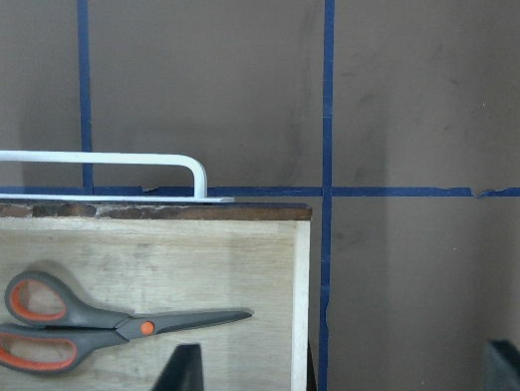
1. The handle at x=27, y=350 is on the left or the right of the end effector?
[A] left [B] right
A
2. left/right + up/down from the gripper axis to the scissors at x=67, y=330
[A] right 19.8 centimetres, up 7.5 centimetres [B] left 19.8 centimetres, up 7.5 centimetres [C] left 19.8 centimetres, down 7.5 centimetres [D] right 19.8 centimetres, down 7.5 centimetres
C
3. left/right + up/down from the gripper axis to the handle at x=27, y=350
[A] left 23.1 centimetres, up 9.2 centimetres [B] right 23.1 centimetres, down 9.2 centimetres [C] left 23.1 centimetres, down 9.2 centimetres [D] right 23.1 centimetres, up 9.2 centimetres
C
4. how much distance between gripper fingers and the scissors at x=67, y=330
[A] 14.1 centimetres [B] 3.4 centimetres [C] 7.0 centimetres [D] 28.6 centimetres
D
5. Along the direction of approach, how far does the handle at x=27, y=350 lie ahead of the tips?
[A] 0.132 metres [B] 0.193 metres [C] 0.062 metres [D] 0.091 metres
B
